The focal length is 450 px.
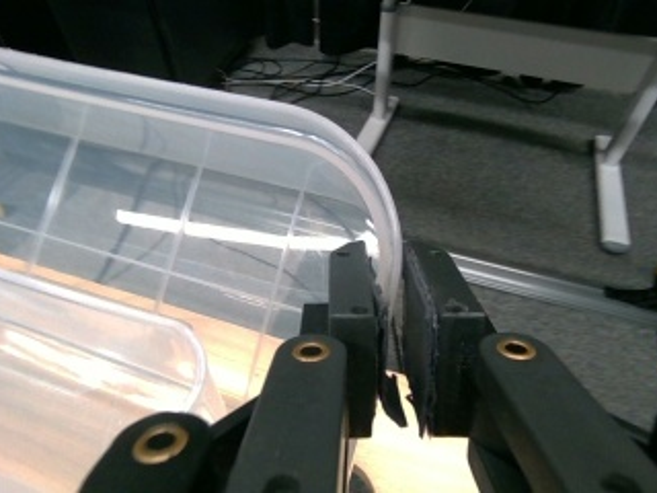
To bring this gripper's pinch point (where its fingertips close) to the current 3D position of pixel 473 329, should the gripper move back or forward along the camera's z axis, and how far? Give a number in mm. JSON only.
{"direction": "back", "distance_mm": 37}

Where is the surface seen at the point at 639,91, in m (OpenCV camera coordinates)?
(0.861, -0.429, 1.188)

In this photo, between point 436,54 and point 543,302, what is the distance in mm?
794

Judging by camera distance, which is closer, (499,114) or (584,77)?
(584,77)

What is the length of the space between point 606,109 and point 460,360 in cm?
187.3

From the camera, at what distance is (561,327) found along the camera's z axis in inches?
40.78

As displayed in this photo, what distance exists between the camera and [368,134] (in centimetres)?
145.0

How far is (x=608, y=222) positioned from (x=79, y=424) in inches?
52.31

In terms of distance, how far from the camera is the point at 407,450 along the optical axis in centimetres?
25.4

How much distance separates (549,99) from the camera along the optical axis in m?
1.625

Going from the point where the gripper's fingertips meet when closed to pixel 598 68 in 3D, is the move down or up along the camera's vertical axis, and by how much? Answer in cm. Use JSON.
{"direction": "up", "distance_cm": 50.4}

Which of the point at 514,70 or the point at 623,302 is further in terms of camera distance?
the point at 514,70

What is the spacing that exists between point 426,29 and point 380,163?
40.7 centimetres

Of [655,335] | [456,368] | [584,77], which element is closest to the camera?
[456,368]

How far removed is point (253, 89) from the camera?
167.1cm

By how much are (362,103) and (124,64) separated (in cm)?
78.7

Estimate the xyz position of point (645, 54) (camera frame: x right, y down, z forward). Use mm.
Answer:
(837, -506, 1131)

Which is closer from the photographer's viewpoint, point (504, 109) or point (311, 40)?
point (504, 109)

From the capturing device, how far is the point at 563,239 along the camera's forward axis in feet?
3.934

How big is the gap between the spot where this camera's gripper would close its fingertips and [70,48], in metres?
1.199

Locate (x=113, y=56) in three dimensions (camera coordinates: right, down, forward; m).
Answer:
(-0.546, -0.486, 1.158)

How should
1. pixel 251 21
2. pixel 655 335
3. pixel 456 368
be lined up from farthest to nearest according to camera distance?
pixel 251 21 → pixel 655 335 → pixel 456 368

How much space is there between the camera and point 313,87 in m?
1.680

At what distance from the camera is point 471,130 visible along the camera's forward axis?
1.513 m

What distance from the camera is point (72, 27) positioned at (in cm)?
103.5

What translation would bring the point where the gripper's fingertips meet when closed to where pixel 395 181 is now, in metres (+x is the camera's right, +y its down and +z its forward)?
(0.192, -0.206, 1.245)

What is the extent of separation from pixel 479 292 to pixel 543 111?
2.834ft
